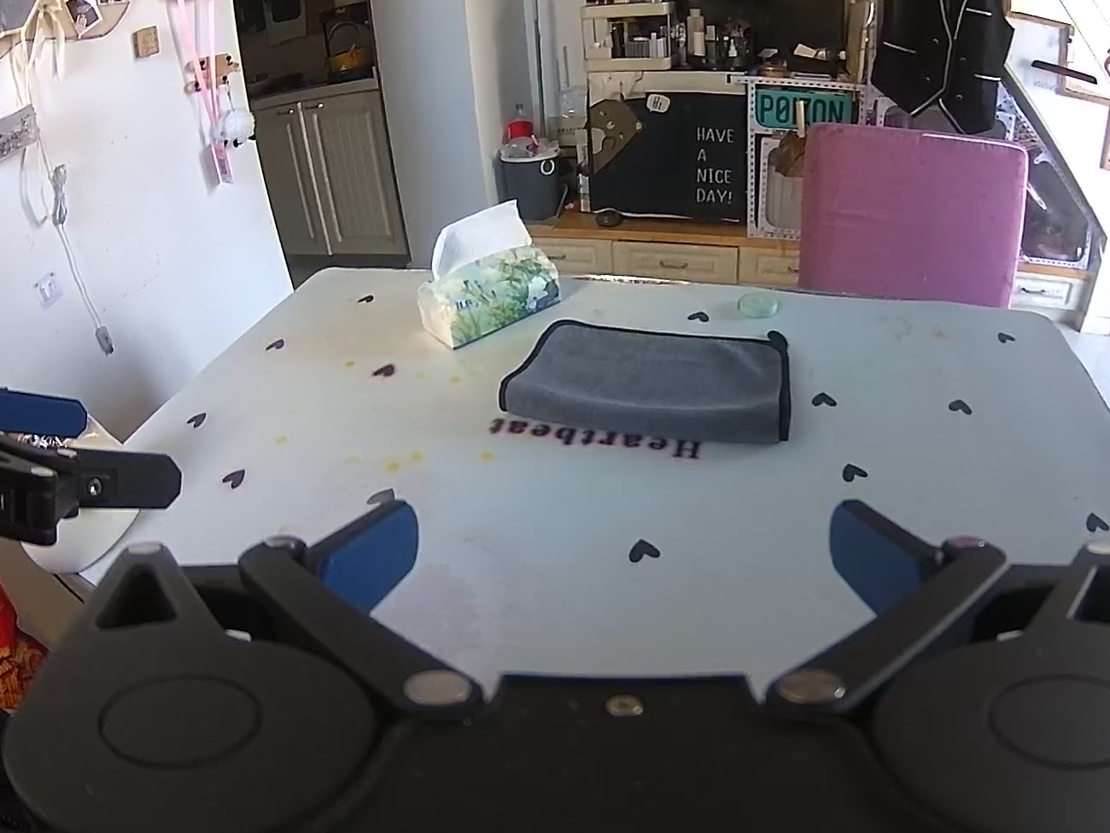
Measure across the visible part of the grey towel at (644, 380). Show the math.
Real span ~ 29.8 cm
Endpoints: (511, 373), (788, 389)
Span in the image = sqrt((788 - 511)**2 + (389 - 373)**2) = 277 px
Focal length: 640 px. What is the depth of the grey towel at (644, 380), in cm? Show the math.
Depth = focal length * real span / span in the image = 640 * 29.8 / 277 = 68.9 cm
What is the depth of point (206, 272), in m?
1.202
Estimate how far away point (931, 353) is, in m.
0.730
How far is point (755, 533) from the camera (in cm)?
51.4
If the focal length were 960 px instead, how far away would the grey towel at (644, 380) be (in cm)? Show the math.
Depth = focal length * real span / span in the image = 960 * 29.8 / 277 = 103.3 cm
